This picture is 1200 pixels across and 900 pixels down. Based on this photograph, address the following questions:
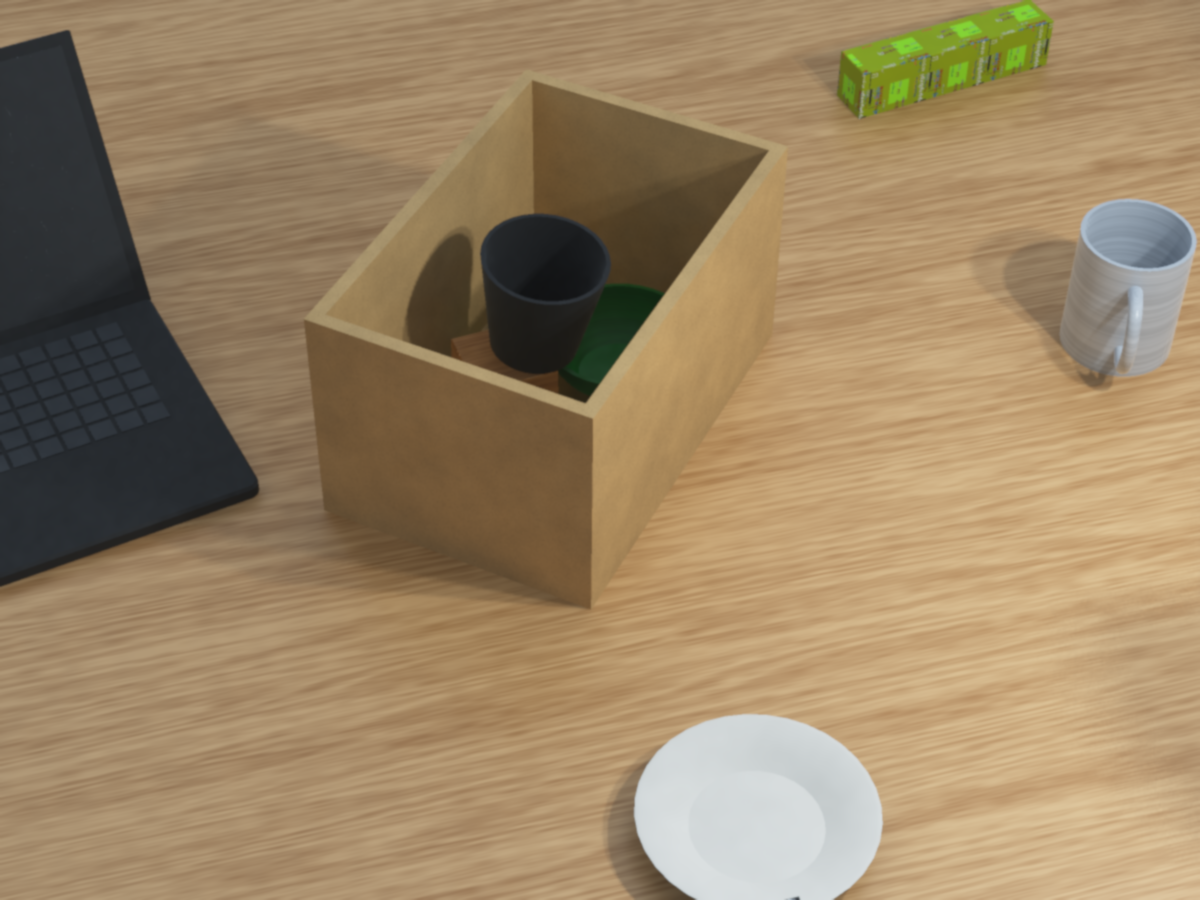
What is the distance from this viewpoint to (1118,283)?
1.58 metres

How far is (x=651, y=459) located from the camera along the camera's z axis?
4.867 ft

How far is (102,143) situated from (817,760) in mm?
689

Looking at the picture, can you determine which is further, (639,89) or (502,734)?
(639,89)

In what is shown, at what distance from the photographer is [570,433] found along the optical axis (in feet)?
4.48

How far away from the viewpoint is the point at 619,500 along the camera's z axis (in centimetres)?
144.8

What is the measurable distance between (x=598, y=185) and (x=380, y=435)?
29.1cm

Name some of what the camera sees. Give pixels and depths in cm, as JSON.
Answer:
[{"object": "box", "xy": [944, 58], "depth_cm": 184.9}, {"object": "plate", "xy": [758, 811], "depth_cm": 134.9}]

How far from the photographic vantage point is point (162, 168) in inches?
70.69

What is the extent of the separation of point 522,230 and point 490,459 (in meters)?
0.19

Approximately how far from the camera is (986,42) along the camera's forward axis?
185.9 centimetres

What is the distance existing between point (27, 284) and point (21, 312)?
21 millimetres

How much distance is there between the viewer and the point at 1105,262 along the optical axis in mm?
1572

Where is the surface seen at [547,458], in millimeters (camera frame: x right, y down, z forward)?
(-32, 5, 1390)

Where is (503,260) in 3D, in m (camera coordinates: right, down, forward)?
(-0.065, -0.128, 1.533)

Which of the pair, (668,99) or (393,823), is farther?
(668,99)

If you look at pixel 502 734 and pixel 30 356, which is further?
pixel 30 356

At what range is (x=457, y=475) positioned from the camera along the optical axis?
56.72 inches
